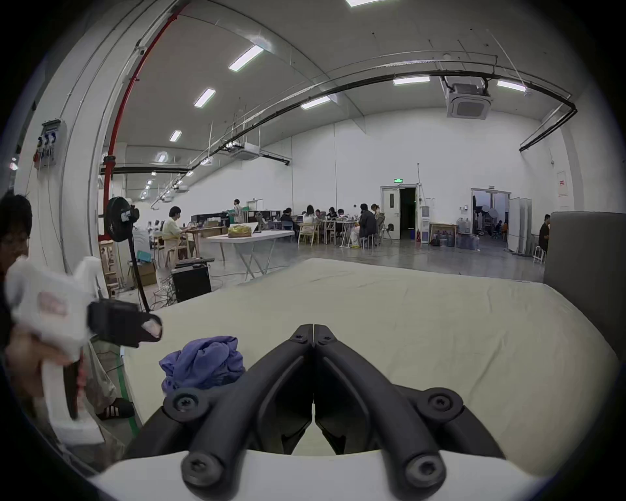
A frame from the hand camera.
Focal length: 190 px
Query: Estimate the true distance between the point at (333,183) and the point at (416,283). (Unit: cm) Don't use digits.
Result: seven hundred fifty centimetres
Query: Is the point at (376,243) in front of the point at (333,183), as seen from the camera? Answer yes or no.
Result: yes
Query: Compute the depth of the point at (372,193) in camera coordinates. (Unit: cm) Don't use digits.
Result: six hundred ninety-four centimetres
Query: How far does the point at (314,203) lie from the point of view of this shot, in cm? Don't use digits.
Result: eight hundred forty-two centimetres
